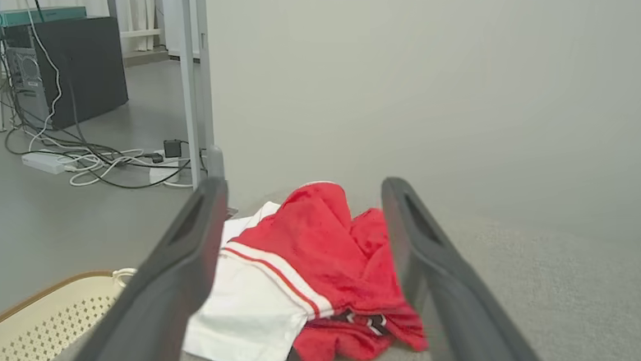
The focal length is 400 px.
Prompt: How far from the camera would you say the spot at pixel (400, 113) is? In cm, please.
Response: Estimated at 75.1 cm.

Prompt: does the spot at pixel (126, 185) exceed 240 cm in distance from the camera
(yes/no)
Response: no

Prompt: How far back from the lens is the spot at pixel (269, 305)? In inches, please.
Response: Maybe 10.9 in.

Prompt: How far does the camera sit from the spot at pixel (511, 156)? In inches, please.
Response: Roughly 27.4 in.

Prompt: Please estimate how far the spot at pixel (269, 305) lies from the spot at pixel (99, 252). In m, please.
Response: Somewhere around 0.916 m.

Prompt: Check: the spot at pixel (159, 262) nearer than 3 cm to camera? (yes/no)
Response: no

